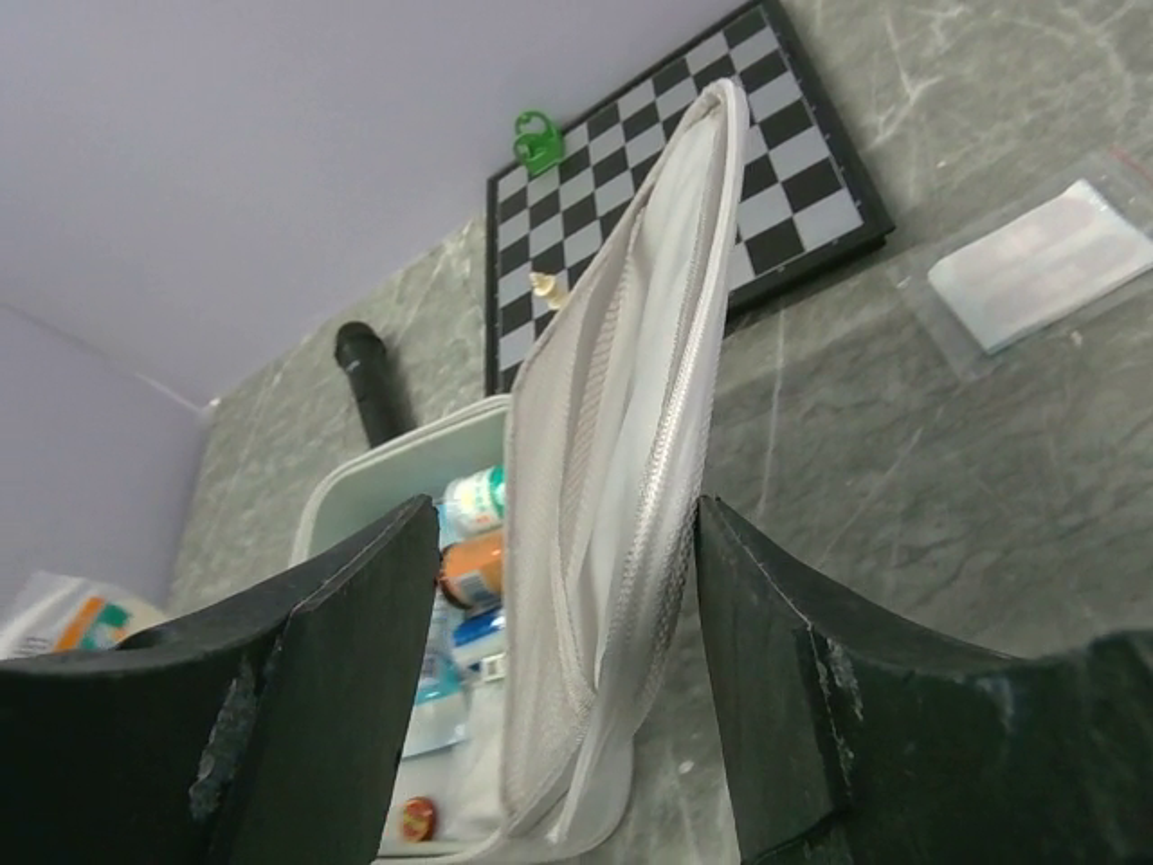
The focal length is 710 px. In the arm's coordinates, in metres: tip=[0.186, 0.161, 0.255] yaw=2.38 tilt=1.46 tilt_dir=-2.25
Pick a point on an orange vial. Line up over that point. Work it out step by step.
Orange vial: pixel (471, 572)
Spot straight below the gripper: (901, 707)
Error right in the picture ≈ -0.227 m
Error up in the picture ≈ 0.096 m
Picture right, in the arm's axes = (cos(yaw), sin(yaw)) = (cos(2.38), sin(2.38)) = (-0.724, 0.690)
Picture up, in the arm's axes = (-sin(yaw), cos(yaw)) = (-0.690, -0.724)
Move = error right × picture right + error up × picture up = -0.227 × (-0.724, 0.690) + 0.096 × (-0.690, -0.724) = (0.098, -0.226) m
Goal = tip + move = (0.186, 0.161) + (0.098, -0.226) = (0.284, -0.065) m
Length of the move = √(0.098² + (-0.226)²) = 0.246 m
Lined up before the move (within 0.02 m)? 0.246 ≥ 0.02, so no
